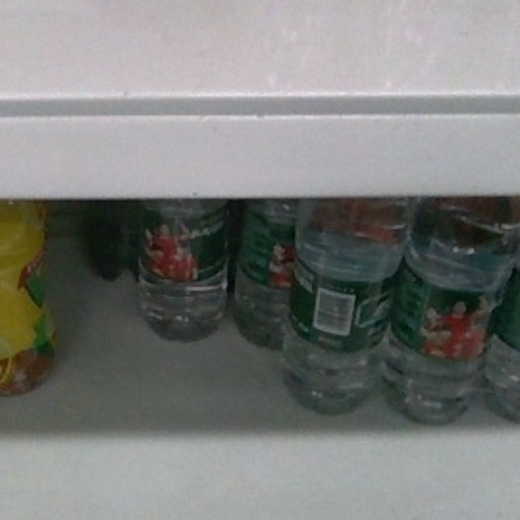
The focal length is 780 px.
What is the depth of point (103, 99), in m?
0.26
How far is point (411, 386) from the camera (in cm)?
49.3
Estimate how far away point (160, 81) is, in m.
0.27
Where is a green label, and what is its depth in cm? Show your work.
Position in the image: (334, 314)
Opposite edges: (292, 299), (386, 320)
Apparent size = sqrt((386 - 292)^2 + (320 - 299)^2) = 96 px
True size: about 5.8 cm
Distance from the camera = focal length * true size / apparent size = 780 * 5.8 / 96 = 47.1 cm
